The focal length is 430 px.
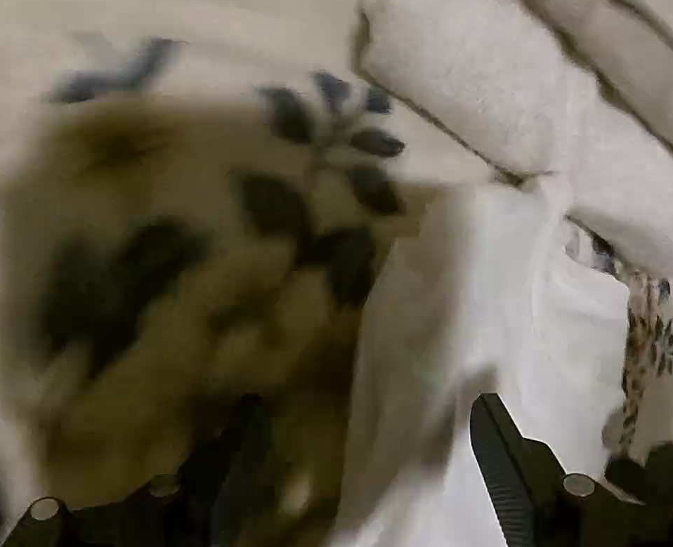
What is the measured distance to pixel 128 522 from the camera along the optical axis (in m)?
0.064

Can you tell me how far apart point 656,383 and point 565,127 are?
219 millimetres

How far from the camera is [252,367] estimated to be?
0.101 metres

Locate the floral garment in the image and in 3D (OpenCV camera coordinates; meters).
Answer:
[141,230], at (-0.044, -0.010, 0.089)

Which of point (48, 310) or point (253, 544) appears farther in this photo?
point (253, 544)

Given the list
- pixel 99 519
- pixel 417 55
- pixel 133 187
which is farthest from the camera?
pixel 417 55

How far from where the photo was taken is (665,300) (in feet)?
0.800

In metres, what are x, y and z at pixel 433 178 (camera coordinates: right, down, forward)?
(0.030, -0.030, 0.130)

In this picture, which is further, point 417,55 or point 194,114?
point 417,55

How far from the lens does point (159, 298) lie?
0.091 meters

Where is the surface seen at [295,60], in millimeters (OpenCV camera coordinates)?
(-12, -58, 106)

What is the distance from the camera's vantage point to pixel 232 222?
10.0 centimetres

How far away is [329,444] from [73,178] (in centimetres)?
9.3

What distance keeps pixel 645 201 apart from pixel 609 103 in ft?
0.172

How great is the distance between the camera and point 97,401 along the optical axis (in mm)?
82

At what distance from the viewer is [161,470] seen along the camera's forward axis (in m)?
0.088

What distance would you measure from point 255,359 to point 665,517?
10.2 centimetres

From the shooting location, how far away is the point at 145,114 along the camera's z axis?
0.289ft
